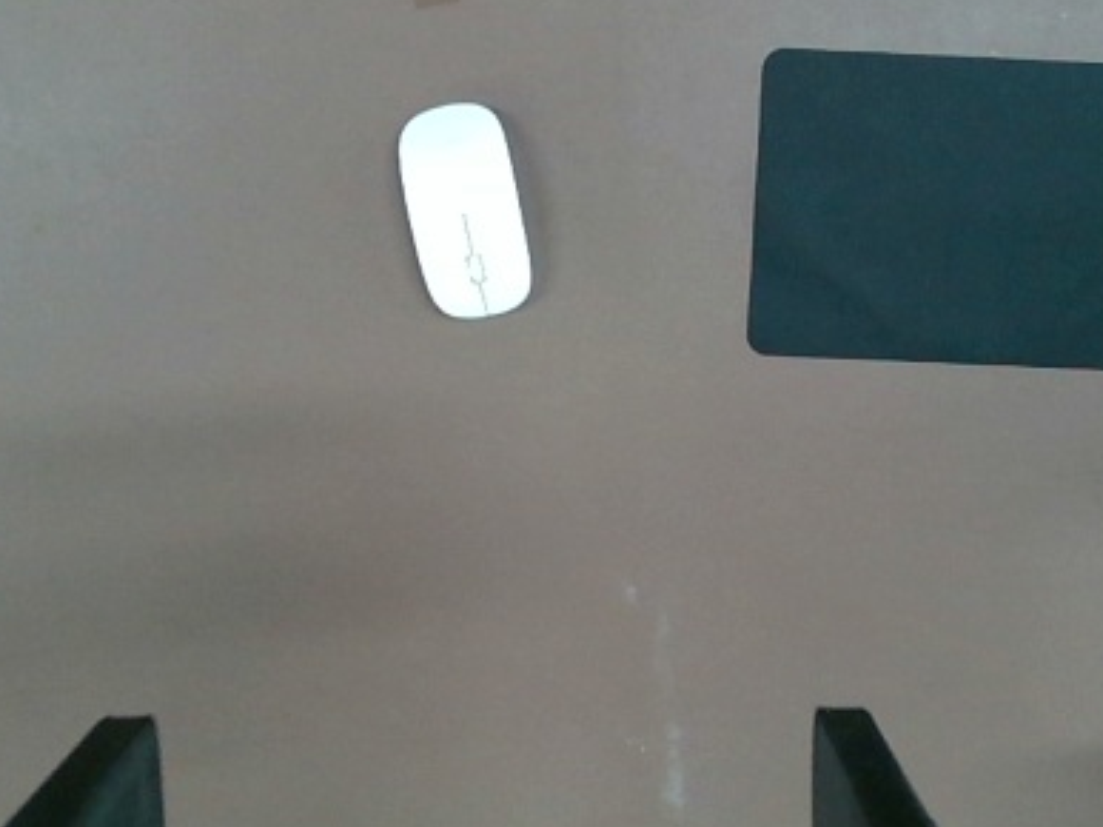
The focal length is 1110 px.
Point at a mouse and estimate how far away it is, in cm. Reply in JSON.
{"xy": [460, 195], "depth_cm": 57.8}
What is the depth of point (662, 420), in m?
0.607
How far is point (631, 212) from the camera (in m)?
0.594
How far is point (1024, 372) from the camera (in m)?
0.601
